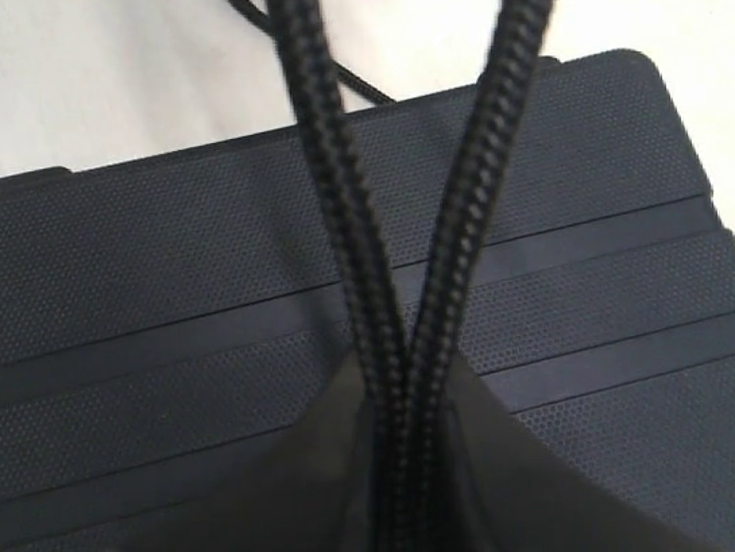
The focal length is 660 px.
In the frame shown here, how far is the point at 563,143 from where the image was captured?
6.94 inches

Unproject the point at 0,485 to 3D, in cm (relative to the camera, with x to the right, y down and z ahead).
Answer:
(-8.3, 4.7, 15.6)

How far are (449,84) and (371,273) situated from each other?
22.7cm

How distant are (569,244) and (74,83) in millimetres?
230

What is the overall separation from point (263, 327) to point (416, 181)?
0.05 meters

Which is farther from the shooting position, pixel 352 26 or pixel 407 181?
pixel 352 26

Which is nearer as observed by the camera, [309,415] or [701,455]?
[309,415]

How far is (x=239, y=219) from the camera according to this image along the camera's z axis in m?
0.17

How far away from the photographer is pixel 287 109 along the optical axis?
290 millimetres

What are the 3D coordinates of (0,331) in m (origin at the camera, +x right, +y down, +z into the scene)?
(-0.089, 0.013, 0.166)

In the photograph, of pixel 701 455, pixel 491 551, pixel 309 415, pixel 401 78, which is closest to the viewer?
pixel 491 551

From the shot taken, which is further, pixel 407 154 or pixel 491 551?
pixel 407 154

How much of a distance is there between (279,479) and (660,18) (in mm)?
310

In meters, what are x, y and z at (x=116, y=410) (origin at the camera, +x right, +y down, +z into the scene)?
(-0.059, 0.031, 0.160)

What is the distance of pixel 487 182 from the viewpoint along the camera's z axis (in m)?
0.08

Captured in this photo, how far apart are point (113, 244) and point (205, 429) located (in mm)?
53

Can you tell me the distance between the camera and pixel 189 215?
0.17 meters

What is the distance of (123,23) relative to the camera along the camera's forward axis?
0.986 ft

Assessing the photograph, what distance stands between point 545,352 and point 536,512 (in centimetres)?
10.0

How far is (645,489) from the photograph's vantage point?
0.505ft

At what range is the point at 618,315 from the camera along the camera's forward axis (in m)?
0.16

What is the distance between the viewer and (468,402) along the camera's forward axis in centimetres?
9.2

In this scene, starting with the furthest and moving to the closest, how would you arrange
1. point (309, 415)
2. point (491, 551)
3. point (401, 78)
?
point (401, 78)
point (309, 415)
point (491, 551)
